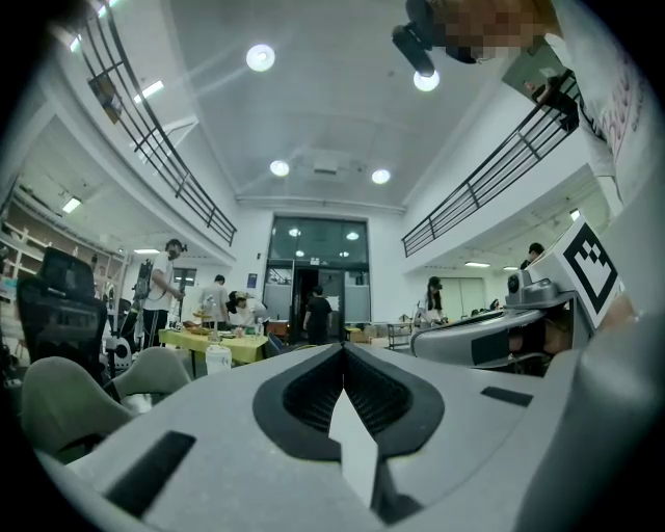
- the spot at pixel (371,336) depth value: 4.399 m.
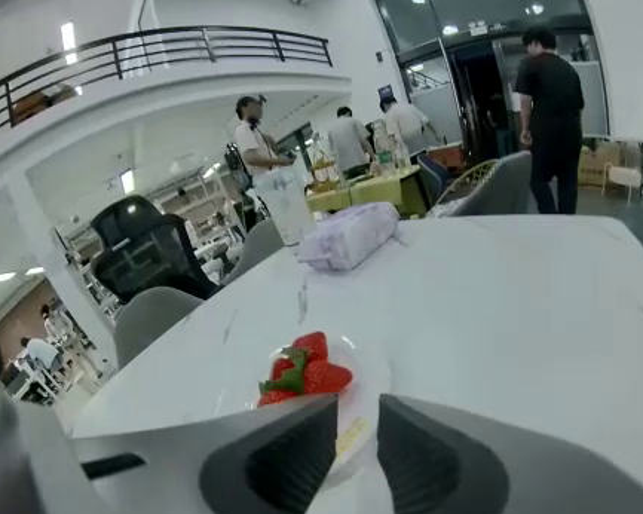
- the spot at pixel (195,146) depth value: 4.097 m.
